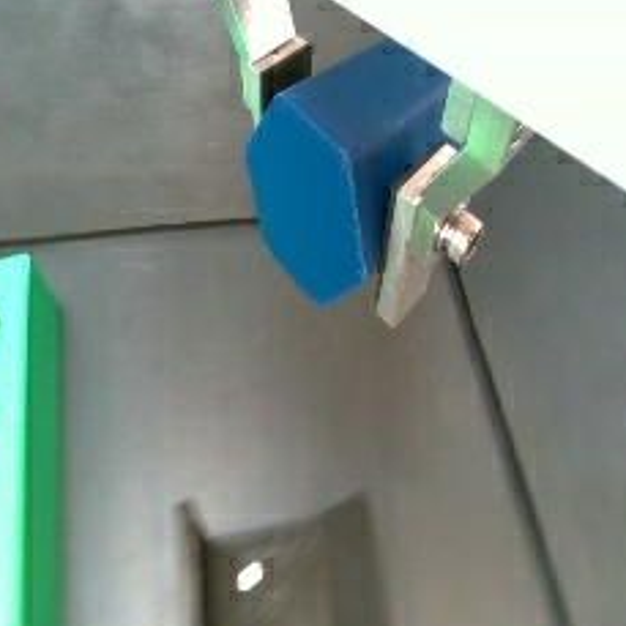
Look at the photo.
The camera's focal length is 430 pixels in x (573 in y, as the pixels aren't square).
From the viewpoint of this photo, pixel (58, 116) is 0.354 m away.
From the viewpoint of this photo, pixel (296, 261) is 0.141 m away.
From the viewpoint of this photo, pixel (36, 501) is 0.256 m away.
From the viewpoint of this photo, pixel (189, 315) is 0.353 m away.
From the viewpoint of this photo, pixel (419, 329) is 0.360 m away.
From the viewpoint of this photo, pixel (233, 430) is 0.314 m away.
